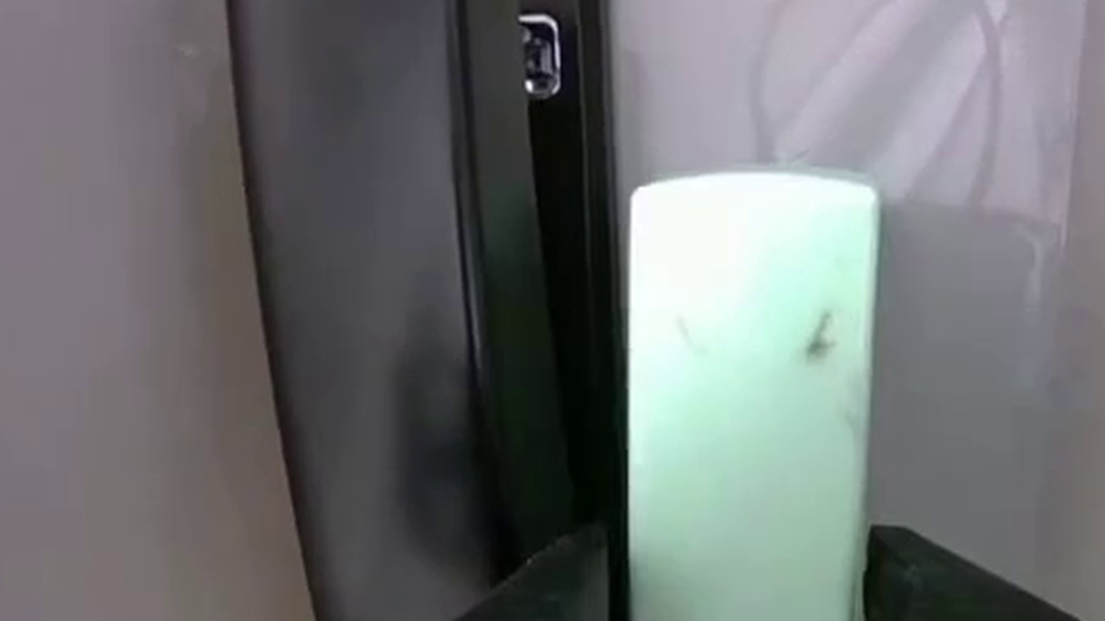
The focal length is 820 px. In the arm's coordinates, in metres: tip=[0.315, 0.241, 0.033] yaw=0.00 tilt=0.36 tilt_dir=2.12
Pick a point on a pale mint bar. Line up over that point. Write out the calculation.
Pale mint bar: at (750, 501)
Going straight down, the gripper lands at: (730, 551)
Offset right in the picture ≈ 0.004 m
Offset up in the picture ≈ 0.009 m
Picture right, in the arm's axes = (cos(yaw), sin(yaw)) = (cos(0.00), sin(0.00)) = (1.000, 0.000)
Picture up, in the arm's axes = (-sin(yaw), cos(yaw)) = (0.000, 1.000)
Move = offset right × picture right + offset up × picture up = 0.004 × (1.000, 0.000) + 0.009 × (0.000, 1.000) = (0.004, 0.009) m
Target = tip + move = (0.315, 0.241) + (0.004, 0.009) = (0.319, 0.250) m
Length of the move = √(0.004² + 0.009²) = 0.010 m
Already lined up (within 0.02 m)? 0.010 < 0.02, so yes
